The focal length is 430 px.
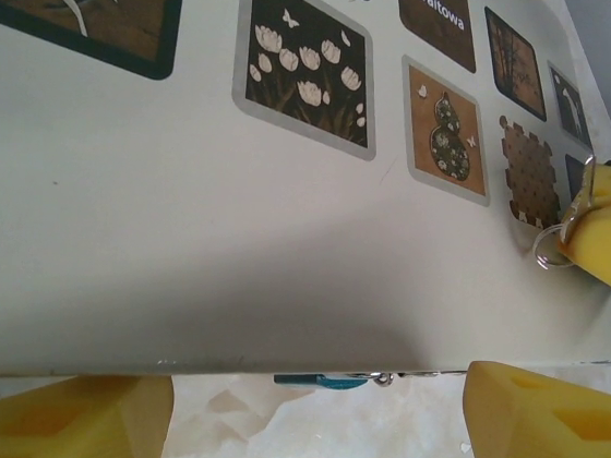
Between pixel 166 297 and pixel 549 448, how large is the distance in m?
0.062

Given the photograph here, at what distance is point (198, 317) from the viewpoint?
71 millimetres

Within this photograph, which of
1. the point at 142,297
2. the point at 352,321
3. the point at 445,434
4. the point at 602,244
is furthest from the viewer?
the point at 445,434

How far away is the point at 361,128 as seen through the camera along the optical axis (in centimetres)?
10.3

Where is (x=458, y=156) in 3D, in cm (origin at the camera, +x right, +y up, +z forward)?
(4.6, 2.2, 12.7)

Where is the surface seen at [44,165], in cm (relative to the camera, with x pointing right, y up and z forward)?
(-3.7, 0.9, 6.2)

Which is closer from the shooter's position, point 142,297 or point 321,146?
point 142,297

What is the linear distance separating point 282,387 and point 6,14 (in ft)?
0.470

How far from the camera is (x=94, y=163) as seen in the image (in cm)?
6.6

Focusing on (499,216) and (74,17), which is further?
(499,216)

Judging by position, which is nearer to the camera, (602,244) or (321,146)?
(321,146)

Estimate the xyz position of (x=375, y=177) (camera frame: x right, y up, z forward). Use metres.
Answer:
(0.017, 0.012, 0.103)

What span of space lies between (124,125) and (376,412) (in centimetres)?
17.0

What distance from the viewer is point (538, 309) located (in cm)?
13.4

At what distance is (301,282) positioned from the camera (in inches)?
3.32

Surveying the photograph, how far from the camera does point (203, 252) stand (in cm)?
7.3

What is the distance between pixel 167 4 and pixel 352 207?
54mm

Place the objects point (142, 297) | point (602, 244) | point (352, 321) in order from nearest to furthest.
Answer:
point (142, 297), point (352, 321), point (602, 244)

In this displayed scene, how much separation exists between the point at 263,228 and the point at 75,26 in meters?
0.045

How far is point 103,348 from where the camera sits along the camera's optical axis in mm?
62

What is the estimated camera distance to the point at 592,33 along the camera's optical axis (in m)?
0.584

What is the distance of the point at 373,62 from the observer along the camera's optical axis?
11.2cm

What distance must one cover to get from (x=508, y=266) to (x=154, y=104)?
0.108 meters
